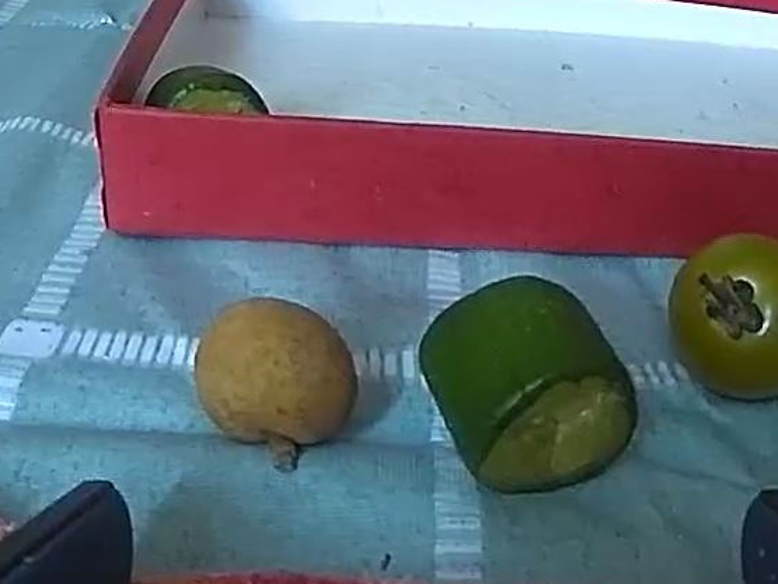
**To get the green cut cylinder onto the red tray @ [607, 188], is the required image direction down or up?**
up

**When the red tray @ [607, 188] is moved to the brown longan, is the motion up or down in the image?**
down

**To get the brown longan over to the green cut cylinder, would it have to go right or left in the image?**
right

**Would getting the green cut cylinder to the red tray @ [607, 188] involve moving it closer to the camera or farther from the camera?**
farther

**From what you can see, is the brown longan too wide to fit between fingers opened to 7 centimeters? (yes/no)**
no

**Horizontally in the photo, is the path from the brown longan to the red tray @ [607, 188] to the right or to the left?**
right

